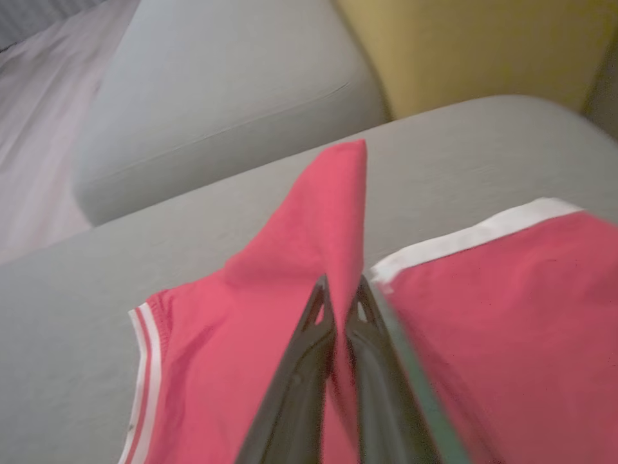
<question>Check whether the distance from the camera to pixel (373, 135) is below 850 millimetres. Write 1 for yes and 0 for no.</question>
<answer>1</answer>
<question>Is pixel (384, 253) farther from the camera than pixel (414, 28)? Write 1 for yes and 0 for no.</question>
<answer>0</answer>
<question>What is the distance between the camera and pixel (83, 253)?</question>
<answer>368 millimetres</answer>
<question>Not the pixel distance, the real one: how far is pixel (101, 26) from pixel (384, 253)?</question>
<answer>3188 millimetres</answer>
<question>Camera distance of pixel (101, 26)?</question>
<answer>2537 millimetres</answer>
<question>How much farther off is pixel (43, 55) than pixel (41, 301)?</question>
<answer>2239 millimetres</answer>
